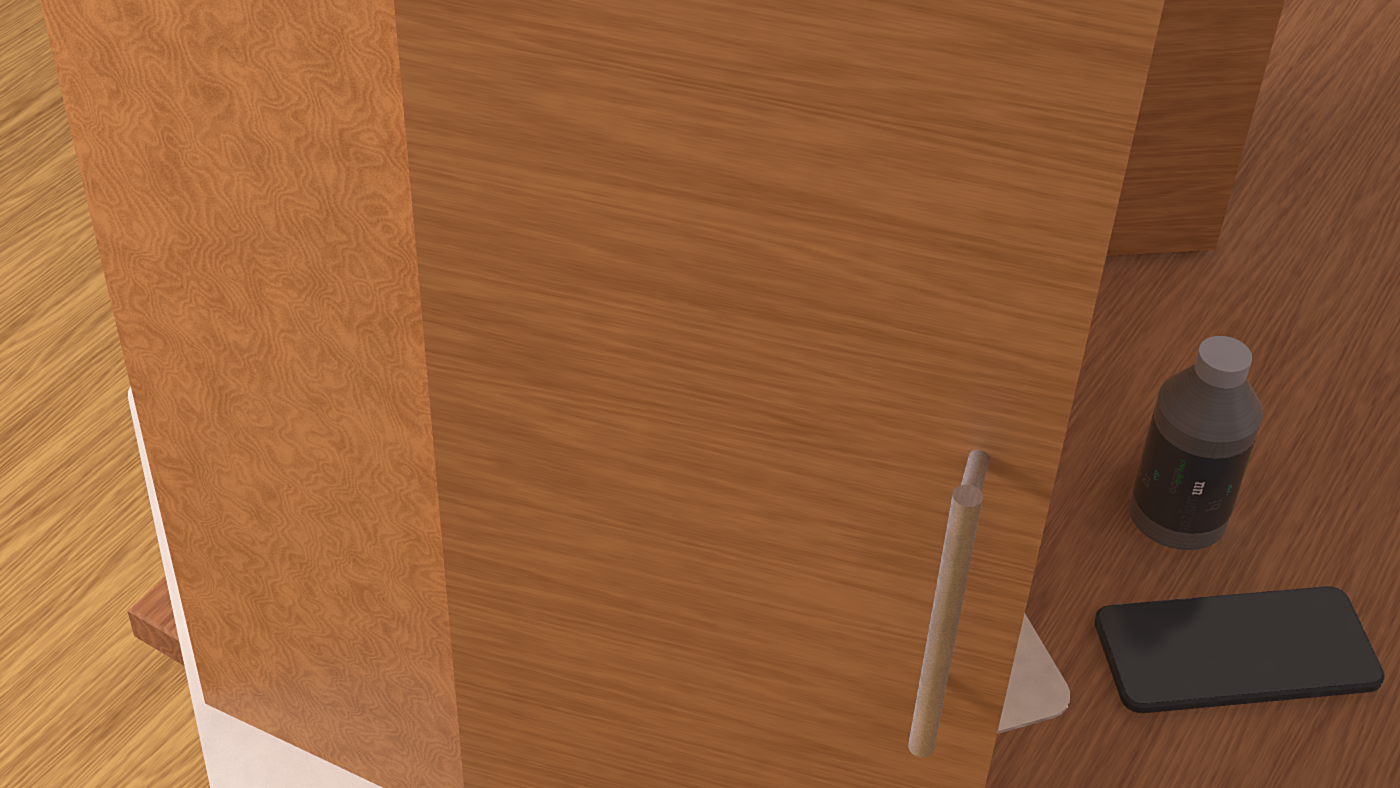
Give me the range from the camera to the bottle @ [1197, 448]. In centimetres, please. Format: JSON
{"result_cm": 115.0}
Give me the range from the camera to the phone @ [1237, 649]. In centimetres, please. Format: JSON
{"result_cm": 114.5}
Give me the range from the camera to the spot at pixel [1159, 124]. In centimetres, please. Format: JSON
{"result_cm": 131.8}
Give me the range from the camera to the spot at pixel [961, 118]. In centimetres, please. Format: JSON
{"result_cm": 64.5}
